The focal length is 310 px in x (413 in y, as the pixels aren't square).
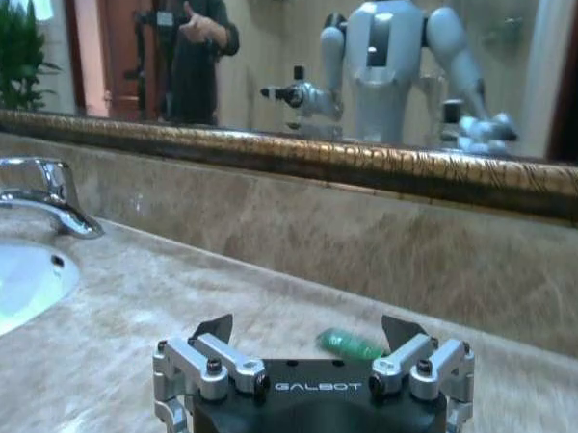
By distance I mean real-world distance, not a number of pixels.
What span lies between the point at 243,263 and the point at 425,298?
1.014ft

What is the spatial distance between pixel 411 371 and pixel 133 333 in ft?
1.234

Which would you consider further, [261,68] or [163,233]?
[261,68]

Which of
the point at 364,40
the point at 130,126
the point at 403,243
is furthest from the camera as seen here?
the point at 364,40

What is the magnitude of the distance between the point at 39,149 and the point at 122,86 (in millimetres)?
1783

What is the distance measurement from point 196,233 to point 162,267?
89 millimetres

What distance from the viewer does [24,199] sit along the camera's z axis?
1.955ft

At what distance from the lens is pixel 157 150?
62.4cm

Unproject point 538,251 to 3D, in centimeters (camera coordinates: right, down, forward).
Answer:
(30.1, 3.2, 37.2)

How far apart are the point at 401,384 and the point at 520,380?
1.065 ft

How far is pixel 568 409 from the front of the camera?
0.316m

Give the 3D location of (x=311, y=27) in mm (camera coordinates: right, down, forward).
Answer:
(211, -1319, 2926)

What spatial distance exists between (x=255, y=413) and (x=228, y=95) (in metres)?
2.532

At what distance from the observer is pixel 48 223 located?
2.339ft

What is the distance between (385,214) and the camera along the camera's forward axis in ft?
1.463

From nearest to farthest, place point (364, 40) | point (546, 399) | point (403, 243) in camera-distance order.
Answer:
point (546, 399) → point (403, 243) → point (364, 40)

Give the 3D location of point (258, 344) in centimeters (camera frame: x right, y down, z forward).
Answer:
(-3.8, 12.1, 39.0)

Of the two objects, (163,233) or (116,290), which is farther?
(163,233)

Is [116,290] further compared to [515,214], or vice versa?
[116,290]

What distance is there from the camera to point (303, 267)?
52.0cm

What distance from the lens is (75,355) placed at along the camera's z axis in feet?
1.194

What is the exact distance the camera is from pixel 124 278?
0.518 meters

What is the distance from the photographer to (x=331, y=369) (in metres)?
0.134
